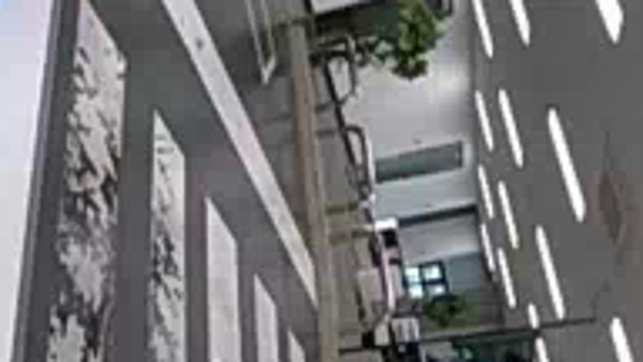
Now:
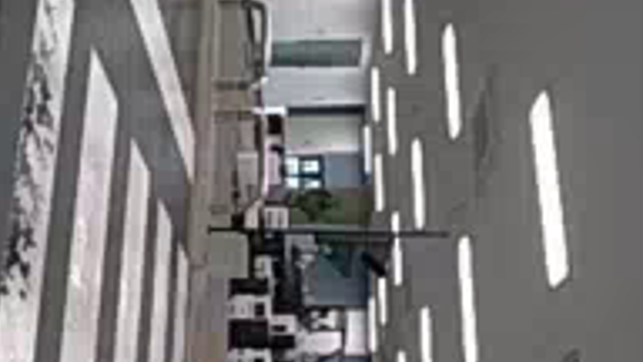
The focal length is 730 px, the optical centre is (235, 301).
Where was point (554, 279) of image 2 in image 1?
out of view
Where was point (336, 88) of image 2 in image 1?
[444, 193]
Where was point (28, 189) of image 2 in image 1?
[163, 338]
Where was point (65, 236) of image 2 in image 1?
out of view
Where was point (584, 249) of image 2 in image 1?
out of view
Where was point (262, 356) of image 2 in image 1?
out of view
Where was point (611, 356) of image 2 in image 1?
out of view
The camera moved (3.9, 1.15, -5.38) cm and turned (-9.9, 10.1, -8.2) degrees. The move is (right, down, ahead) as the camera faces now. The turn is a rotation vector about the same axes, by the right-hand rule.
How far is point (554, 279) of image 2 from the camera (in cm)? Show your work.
In image 1: out of view, so can't triangulate
Depth by eye ~ 453.1 cm
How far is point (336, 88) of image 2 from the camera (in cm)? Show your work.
In image 1: (444, 193)
Lens distortion: small
Without the rotation = (444, 193) rotated by (9.9, -10.1, 8.2) degrees = (338, 88)
Disparity in x = 338 - 336 = 2 px, too small to triangulate
Depth by eye ~ 1124.6 cm
